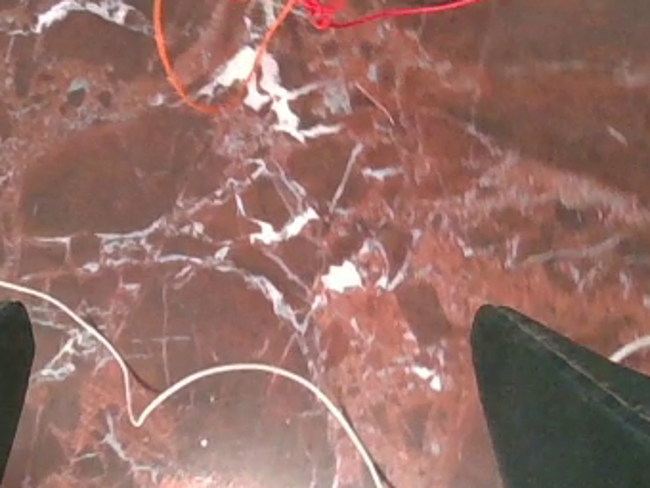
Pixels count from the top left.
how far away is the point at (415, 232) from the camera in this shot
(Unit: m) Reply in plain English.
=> That's 0.374 m.
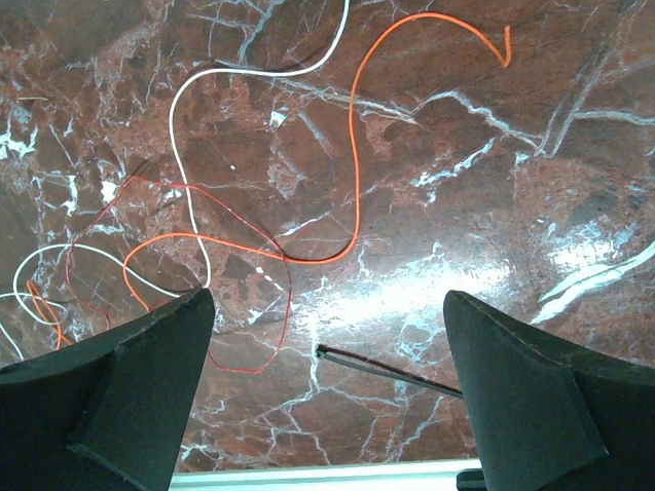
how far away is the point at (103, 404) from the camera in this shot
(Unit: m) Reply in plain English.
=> That's 0.080 m.
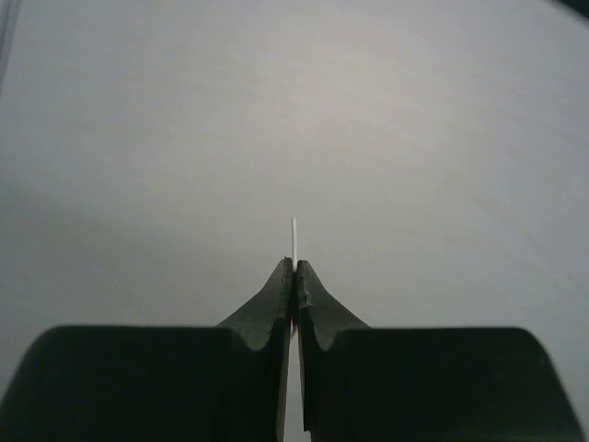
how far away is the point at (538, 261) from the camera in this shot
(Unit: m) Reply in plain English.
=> That's 0.557 m.
